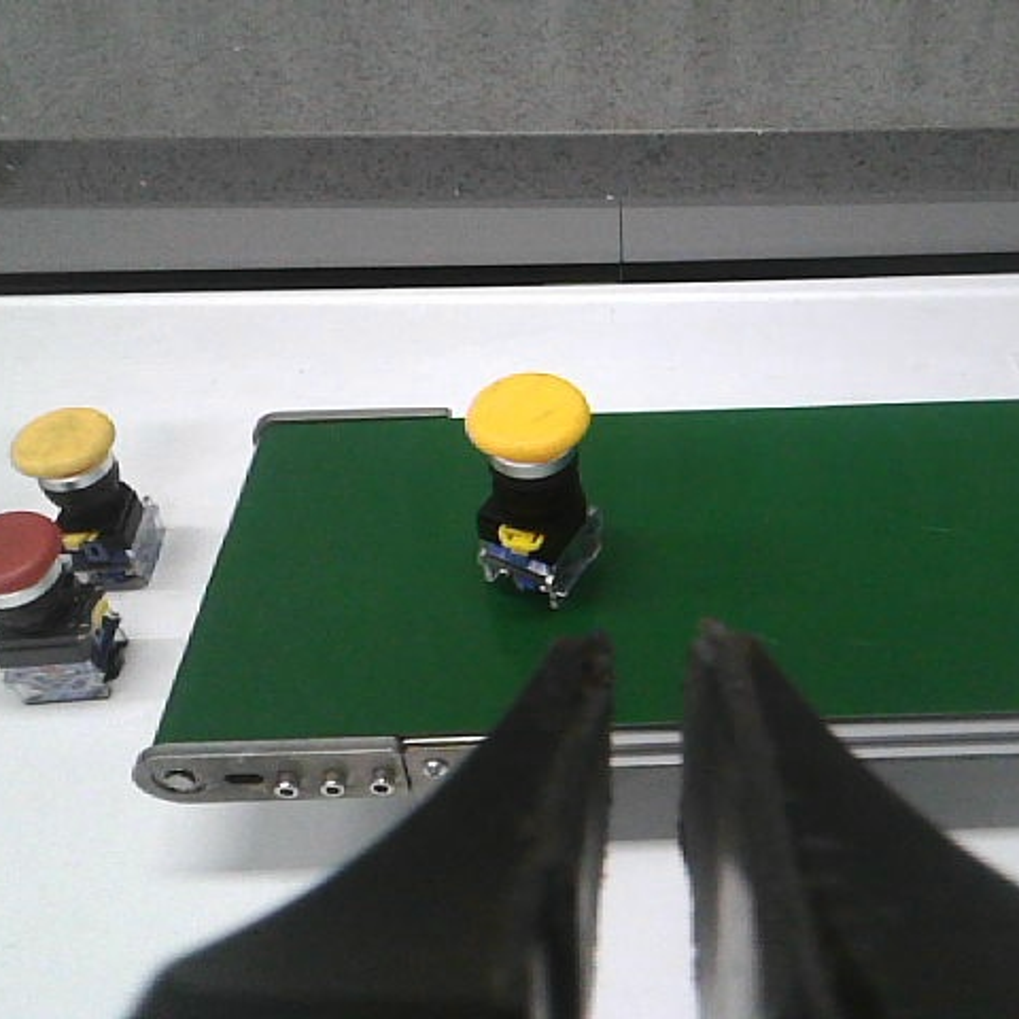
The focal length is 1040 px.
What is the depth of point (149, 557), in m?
0.454
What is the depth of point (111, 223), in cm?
58.5
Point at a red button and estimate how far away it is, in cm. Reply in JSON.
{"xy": [15, 546], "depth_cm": 36.8}
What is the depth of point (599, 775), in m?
0.098
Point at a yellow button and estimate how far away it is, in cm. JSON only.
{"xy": [529, 419], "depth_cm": 31.7}
